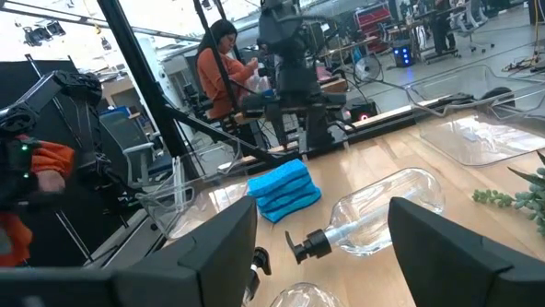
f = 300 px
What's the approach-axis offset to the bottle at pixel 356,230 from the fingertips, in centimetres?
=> 21.0 centimetres
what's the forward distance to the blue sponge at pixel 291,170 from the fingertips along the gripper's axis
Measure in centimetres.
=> 38.4 centimetres
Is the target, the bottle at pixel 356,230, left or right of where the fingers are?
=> right
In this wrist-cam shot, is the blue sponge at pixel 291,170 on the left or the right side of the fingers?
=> left
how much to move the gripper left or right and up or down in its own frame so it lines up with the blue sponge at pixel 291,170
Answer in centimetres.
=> left: 1.6 centimetres / down: 13.2 centimetres
